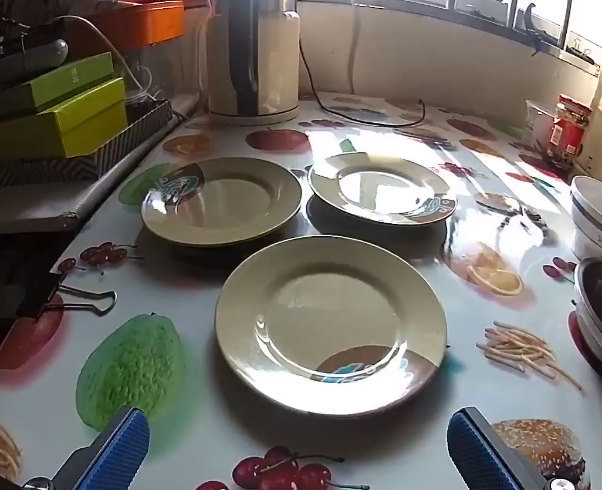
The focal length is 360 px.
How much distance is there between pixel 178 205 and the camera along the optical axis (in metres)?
0.320

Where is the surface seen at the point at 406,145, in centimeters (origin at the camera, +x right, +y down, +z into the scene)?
(14.7, -14.3, 48.0)

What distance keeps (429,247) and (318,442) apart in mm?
195

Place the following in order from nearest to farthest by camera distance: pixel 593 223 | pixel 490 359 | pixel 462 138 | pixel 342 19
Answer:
1. pixel 490 359
2. pixel 593 223
3. pixel 462 138
4. pixel 342 19

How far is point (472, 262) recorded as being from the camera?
28.6 centimetres

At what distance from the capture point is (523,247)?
0.312m

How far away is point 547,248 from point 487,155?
23.1 centimetres

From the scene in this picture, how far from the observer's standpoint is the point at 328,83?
0.702 m

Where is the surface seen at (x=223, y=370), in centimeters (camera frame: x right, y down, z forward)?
(-4.6, 7.3, 20.0)

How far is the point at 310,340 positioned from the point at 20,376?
0.206 meters

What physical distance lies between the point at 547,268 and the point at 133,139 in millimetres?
531

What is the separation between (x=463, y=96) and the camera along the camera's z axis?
2.225 ft

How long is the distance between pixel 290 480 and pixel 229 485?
0.102 feet

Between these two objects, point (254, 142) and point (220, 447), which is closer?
point (220, 447)

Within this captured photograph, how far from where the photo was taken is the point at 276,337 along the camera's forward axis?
0.216 metres

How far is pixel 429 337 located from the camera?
0.691 feet

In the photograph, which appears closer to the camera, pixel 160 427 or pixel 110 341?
pixel 160 427

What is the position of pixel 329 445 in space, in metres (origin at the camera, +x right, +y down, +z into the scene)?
(0.015, 0.102, 0.165)

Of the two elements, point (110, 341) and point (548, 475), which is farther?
point (110, 341)

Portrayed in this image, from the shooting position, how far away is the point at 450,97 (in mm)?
686

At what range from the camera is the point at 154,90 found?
0.598m

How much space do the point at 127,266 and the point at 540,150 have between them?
26.95 inches

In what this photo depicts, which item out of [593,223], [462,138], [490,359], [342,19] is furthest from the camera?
[342,19]
